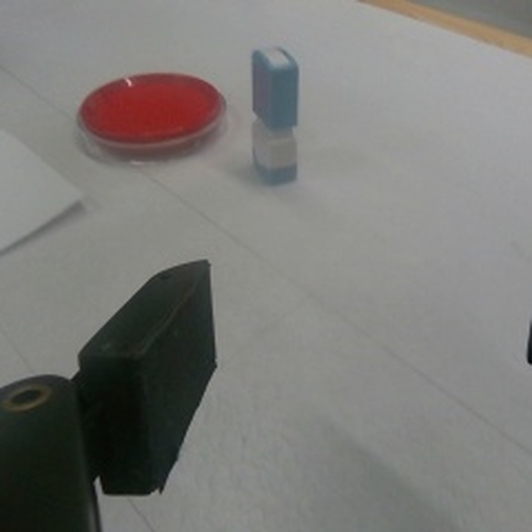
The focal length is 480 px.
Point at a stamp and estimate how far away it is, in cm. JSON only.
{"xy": [273, 114], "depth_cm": 21.8}
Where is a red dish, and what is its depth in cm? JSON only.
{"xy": [151, 109], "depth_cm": 26.8}
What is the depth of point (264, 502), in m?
0.138
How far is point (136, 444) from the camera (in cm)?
6.8
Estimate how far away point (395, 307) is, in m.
0.192
